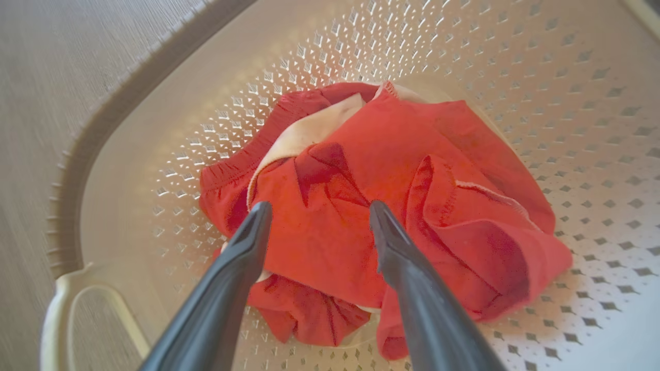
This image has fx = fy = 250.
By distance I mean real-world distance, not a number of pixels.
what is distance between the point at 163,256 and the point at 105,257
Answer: 0.03 m.
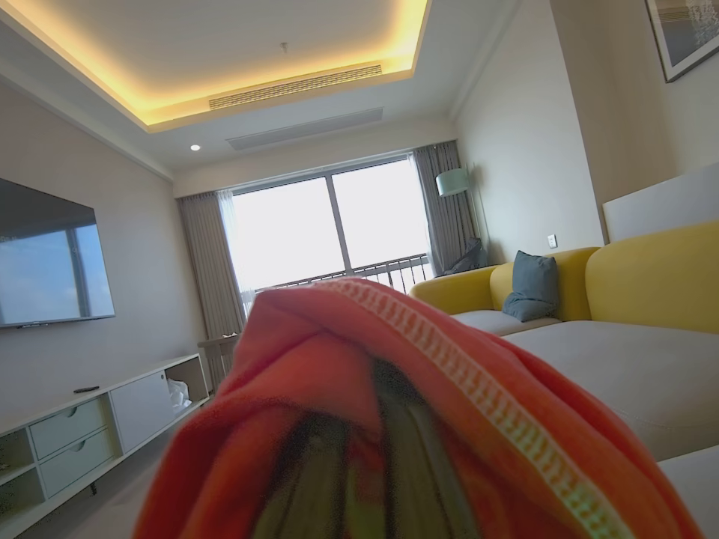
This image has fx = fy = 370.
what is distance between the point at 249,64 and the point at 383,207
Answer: 1.74 m.
